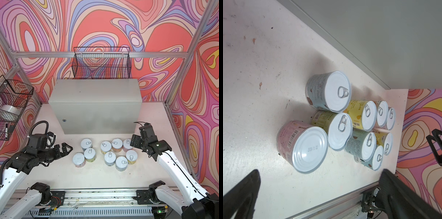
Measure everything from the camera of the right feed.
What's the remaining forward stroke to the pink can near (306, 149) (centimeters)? 8.9 cm
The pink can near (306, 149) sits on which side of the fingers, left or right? Left
